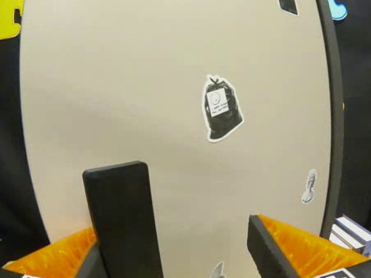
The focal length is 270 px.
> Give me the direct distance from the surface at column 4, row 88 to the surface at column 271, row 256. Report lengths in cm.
86.9
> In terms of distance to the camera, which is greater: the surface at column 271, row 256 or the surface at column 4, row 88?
surface at column 4, row 88
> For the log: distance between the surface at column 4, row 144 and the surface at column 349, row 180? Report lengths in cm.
118.2
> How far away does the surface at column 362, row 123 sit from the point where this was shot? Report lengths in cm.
80.7
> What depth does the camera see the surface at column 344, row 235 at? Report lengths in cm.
47.8
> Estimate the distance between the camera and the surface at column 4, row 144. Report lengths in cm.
71.2
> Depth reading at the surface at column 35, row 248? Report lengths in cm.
76.8
